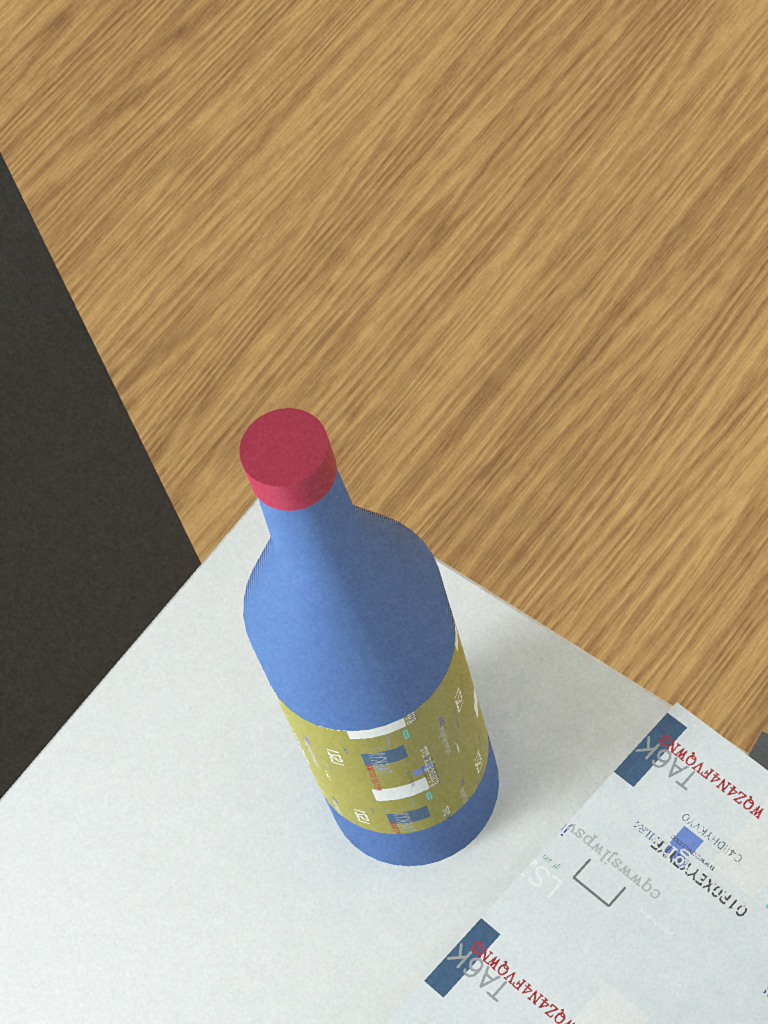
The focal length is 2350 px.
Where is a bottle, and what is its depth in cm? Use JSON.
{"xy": [363, 655], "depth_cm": 85.3}
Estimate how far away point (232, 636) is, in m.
1.09
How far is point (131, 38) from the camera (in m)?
2.39
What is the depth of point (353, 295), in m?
2.20
